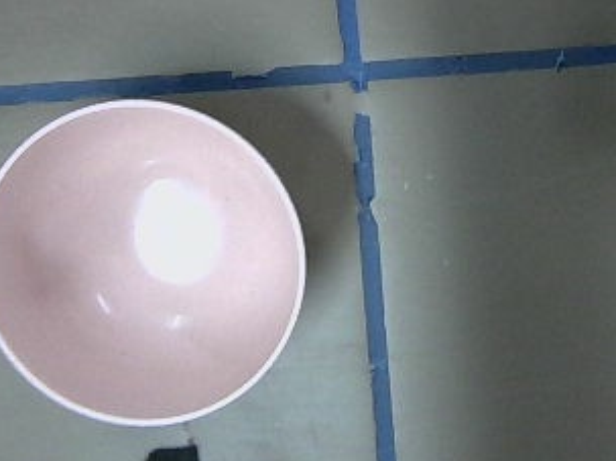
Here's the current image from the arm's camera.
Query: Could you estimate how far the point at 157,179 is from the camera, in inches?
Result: 20.0 inches from the camera.
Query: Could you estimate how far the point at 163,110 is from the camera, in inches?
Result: 18.5 inches from the camera.
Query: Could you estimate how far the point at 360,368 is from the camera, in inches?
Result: 20.6 inches from the camera.
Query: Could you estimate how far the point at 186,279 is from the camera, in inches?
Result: 20.0 inches from the camera.
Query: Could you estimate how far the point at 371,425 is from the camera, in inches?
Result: 20.9 inches from the camera.
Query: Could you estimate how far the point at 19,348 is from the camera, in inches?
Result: 17.4 inches from the camera.
